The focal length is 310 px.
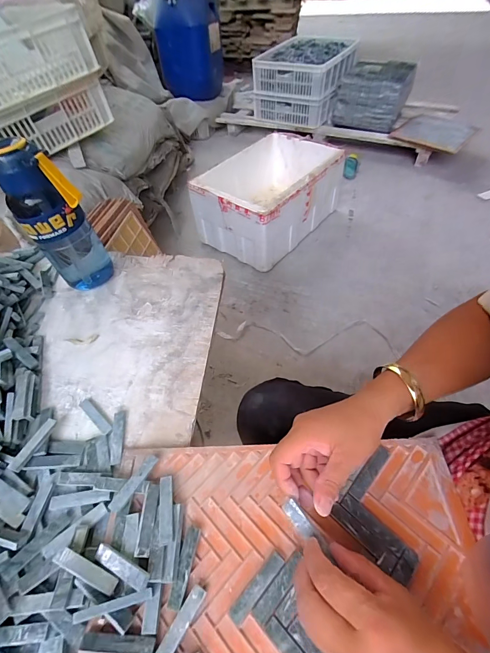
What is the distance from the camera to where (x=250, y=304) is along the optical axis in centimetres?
107.3

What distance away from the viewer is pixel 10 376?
1.361 feet

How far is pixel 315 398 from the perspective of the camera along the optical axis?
44.3cm

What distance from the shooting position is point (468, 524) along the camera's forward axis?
0.305 meters

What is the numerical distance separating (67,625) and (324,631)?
0.226m

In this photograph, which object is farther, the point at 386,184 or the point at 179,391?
the point at 386,184

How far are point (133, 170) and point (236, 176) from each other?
418 mm

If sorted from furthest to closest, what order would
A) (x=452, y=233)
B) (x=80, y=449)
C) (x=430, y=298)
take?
(x=452, y=233) → (x=430, y=298) → (x=80, y=449)

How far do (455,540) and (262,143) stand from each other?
1.423 metres

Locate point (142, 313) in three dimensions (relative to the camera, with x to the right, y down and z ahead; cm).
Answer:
(-16.2, -2.0, 49.7)

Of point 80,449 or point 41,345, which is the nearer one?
point 80,449

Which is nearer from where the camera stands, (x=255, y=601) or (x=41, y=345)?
(x=255, y=601)

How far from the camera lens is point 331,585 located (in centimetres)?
22.0

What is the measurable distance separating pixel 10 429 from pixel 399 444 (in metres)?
0.450

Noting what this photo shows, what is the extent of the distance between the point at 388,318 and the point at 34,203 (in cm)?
96.1

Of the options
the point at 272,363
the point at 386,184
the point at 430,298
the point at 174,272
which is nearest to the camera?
the point at 174,272

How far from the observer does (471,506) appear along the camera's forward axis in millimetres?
309

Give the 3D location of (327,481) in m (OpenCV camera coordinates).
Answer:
(0.070, 0.132, 0.269)

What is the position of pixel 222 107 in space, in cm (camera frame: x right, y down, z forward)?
(-14.3, -140.1, 199.4)

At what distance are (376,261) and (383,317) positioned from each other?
303 millimetres

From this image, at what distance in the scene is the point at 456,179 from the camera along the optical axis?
56.68 inches

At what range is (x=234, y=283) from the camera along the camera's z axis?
1128 mm

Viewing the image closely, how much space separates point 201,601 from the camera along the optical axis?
0.932 ft
